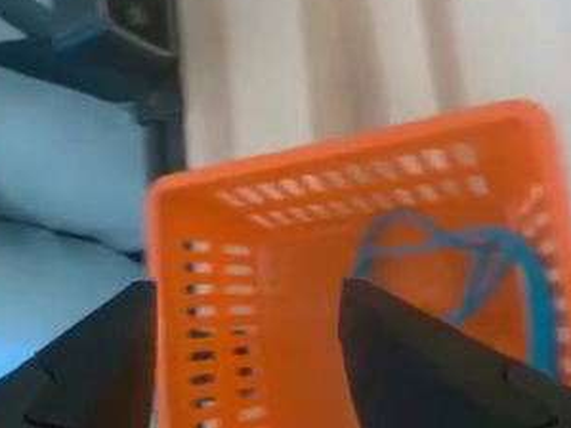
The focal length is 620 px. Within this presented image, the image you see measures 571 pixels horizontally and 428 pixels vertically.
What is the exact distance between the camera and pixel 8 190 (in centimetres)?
53.8

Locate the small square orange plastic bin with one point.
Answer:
[380,232]

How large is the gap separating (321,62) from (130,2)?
7.5 centimetres

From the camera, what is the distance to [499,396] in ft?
0.230

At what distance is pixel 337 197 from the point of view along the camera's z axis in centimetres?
20.0

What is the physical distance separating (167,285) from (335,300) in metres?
0.062

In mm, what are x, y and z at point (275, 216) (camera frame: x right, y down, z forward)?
(-4, 1, 214)

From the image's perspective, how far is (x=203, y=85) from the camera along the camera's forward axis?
25.4 centimetres

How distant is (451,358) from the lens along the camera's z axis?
0.080m

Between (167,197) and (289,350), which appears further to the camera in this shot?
(289,350)

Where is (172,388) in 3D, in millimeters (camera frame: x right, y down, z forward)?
(-33, 51, 181)

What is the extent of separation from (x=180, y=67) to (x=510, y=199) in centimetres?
14.0

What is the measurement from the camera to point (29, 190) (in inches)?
21.00

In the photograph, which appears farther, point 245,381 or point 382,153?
point 245,381

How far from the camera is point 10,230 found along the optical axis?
0.541 metres

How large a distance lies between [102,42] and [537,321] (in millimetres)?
165

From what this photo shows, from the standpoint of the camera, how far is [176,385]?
0.183 meters

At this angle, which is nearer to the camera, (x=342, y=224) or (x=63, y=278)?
(x=342, y=224)
